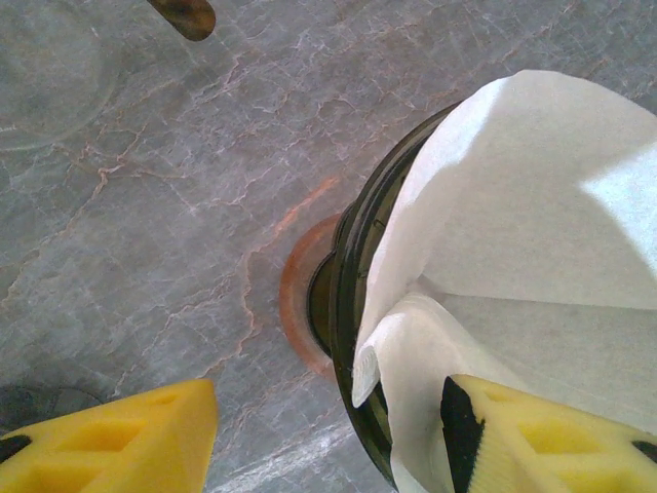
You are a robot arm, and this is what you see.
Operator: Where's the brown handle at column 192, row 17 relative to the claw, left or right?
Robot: left
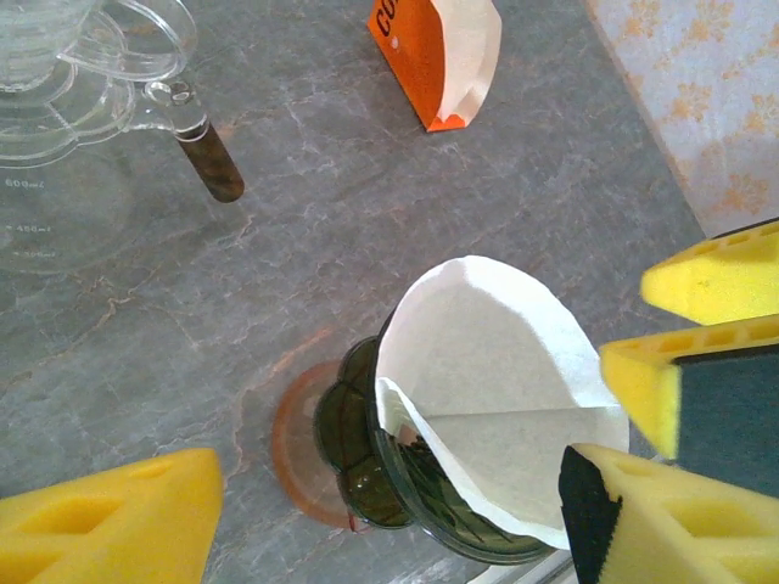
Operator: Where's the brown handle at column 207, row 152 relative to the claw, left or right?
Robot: left
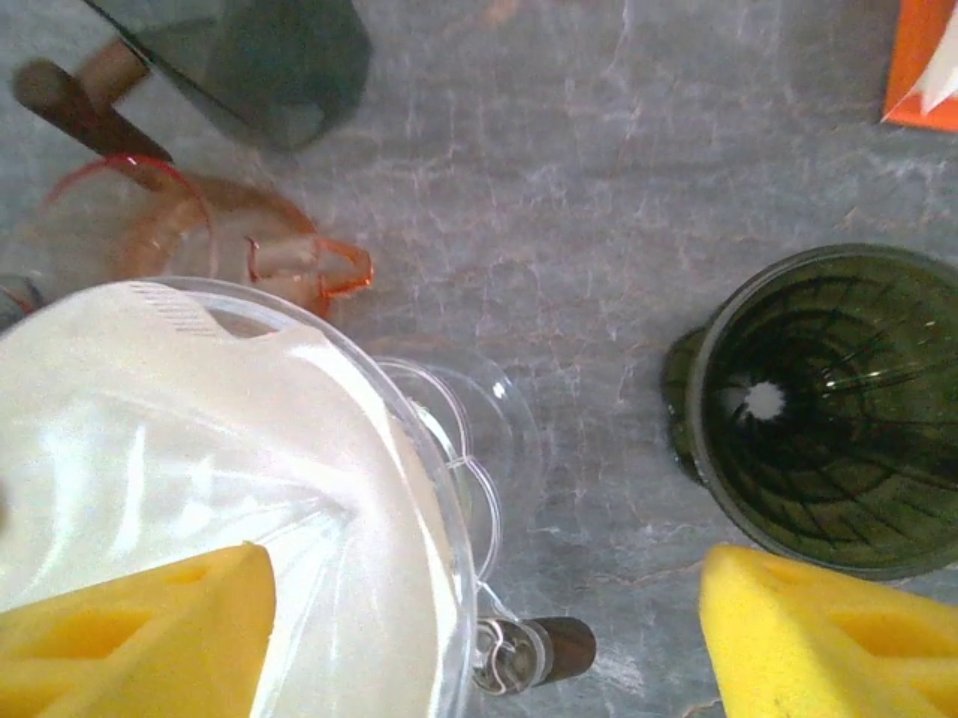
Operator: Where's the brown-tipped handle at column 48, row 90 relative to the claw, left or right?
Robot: left
